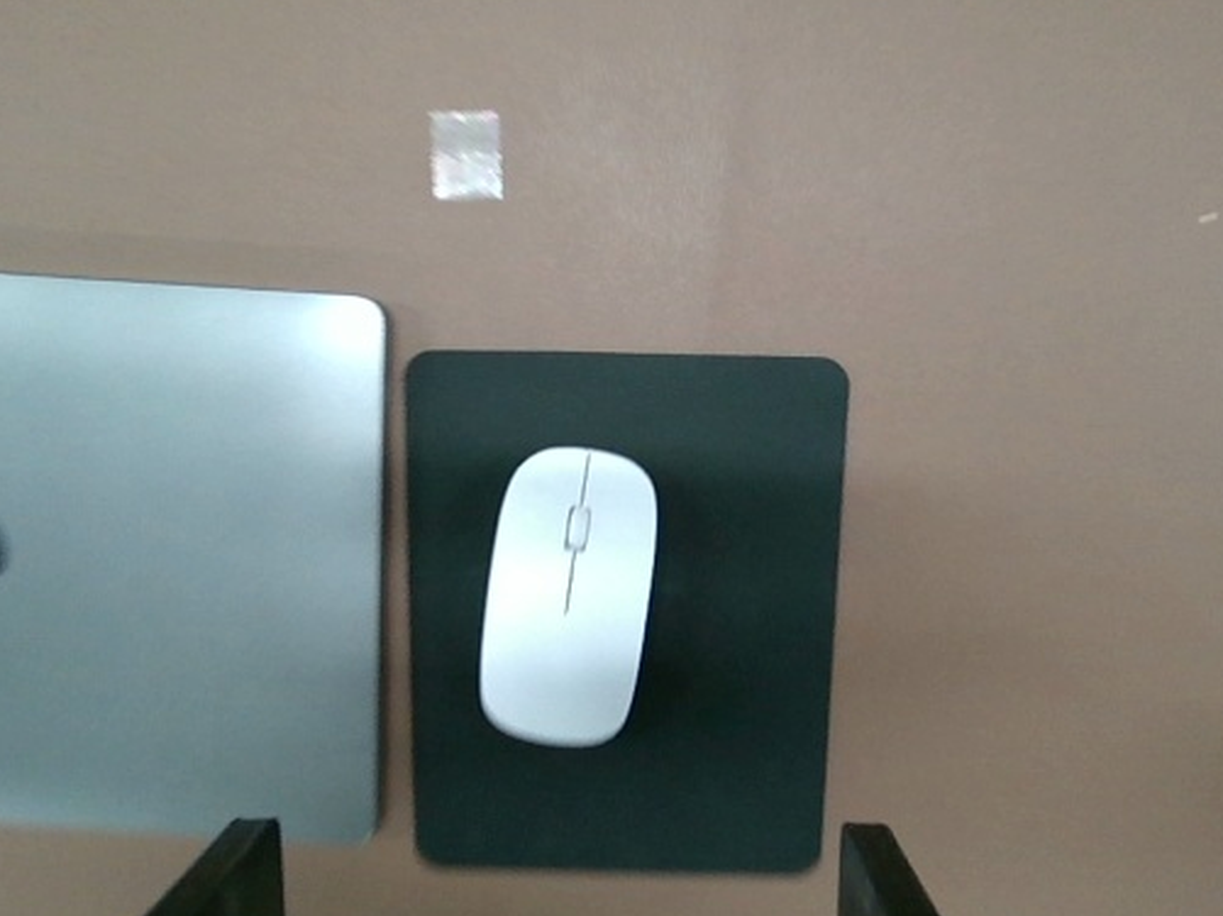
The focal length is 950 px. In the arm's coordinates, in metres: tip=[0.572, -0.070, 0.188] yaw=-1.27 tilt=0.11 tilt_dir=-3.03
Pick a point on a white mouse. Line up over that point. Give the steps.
White mouse: pixel (570, 587)
Where the gripper would land: (605, 555)
Error right in the picture ≈ -0.013 m
Error up in the picture ≈ -0.012 m
Picture right, in the arm's axes = (cos(yaw), sin(yaw)) = (cos(-1.27), sin(-1.27)) = (0.296, -0.955)
Picture up, in the arm's axes = (-sin(yaw), cos(yaw)) = (0.955, 0.296)
Move = error right · picture right + error up · picture up = -0.013 · (0.296, -0.955) + (-0.012) · (0.955, 0.296) = (-0.015, 0.009) m
Target = tip + move = (0.572, -0.070) + (-0.015, 0.009) = (0.557, -0.061) m
Length of the move = √((-0.015)² + 0.009²) = 0.017 m
Lined up before moving (within 0.02 m)? 0.017 < 0.02, so yes
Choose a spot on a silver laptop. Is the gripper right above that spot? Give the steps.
Silver laptop: pixel (108, 487)
Where the gripper would land: (605, 555)
Error right in the picture ≈ -0.182 m
Error up in the picture ≈ 0.029 m
Picture right, in the arm's axes = (cos(yaw), sin(yaw)) = (cos(-1.27), sin(-1.27)) = (0.296, -0.955)
Picture up, in the arm's axes = (-sin(yaw), cos(yaw)) = (0.955, 0.296)
Move = error right · picture right + error up · picture up = -0.182 · (0.296, -0.955) + 0.029 · (0.955, 0.296) = (-0.026, 0.182) m
Target = tip + move = (0.572, -0.070) + (-0.026, 0.182) = (0.546, 0.112) m
Length of the move = √((-0.026)² + 0.182²) = 0.184 m
Lined up (within 0.02 m)? 0.184 ≥ 0.02, so no
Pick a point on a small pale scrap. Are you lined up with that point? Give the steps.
Small pale scrap: pixel (465, 135)
Where the gripper would land: (605, 555)
Error right in the picture ≈ -0.046 m
Error up in the picture ≈ 0.151 m
Picture right, in the arm's axes = (cos(yaw), sin(yaw)) = (cos(-1.27), sin(-1.27)) = (0.296, -0.955)
Picture up, in the arm's axes = (-sin(yaw), cos(yaw)) = (0.955, 0.296)
Move = error right · picture right + error up · picture up = -0.046 · (0.296, -0.955) + 0.151 · (0.955, 0.296) = (0.131, 0.089) m
Target = tip + move = (0.572, -0.070) + (0.131, 0.089) = (0.703, 0.019) m
Length of the move = √(0.131² + 0.089²) = 0.158 m
Lined up (within 0.02 m)? 0.158 ≥ 0.02, so no
